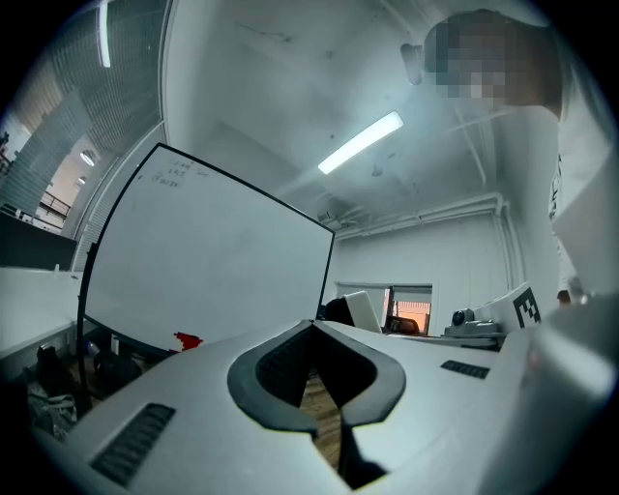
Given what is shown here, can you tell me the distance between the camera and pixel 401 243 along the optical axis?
2.45 meters

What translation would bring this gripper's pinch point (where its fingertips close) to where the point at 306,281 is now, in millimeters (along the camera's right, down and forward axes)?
(-24, 141, 718)

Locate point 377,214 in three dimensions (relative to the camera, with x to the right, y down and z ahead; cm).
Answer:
(149.4, -74.2, 296.1)

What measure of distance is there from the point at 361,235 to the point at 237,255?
283.2 centimetres

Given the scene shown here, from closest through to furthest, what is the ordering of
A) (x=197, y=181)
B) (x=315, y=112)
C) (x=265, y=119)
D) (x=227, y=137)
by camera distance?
1. (x=197, y=181)
2. (x=315, y=112)
3. (x=265, y=119)
4. (x=227, y=137)

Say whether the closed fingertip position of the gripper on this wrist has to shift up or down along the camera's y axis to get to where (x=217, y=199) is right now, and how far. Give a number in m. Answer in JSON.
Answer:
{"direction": "up", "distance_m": 0.286}

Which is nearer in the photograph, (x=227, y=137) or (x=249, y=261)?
(x=249, y=261)

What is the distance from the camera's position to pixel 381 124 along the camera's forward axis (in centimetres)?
108.0

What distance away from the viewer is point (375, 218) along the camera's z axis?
2767 mm

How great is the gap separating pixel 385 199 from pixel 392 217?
59.6cm

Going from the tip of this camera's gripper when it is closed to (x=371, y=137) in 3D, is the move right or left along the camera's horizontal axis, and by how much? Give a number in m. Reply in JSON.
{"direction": "right", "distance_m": 0.649}

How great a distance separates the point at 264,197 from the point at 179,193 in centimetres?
42.4

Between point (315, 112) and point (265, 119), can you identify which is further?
point (265, 119)

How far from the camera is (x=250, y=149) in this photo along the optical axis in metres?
2.41

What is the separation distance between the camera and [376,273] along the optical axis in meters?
2.69

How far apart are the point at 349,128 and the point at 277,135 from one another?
1.29 metres

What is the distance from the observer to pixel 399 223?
7.605ft

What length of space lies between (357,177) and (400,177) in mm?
792

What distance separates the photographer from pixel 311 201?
3.18 m

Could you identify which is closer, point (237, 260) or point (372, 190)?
point (237, 260)

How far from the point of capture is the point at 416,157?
5.747 feet

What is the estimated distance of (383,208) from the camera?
3012mm

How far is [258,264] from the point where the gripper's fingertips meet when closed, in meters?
0.64

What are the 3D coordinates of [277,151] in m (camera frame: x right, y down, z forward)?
(-0.635, -1.940, 2.571)

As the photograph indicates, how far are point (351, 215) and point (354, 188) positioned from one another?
0.60 m

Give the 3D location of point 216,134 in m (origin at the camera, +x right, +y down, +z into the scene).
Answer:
(-1.733, -2.125, 2.047)

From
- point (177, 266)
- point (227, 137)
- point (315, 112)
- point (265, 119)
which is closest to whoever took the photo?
point (177, 266)
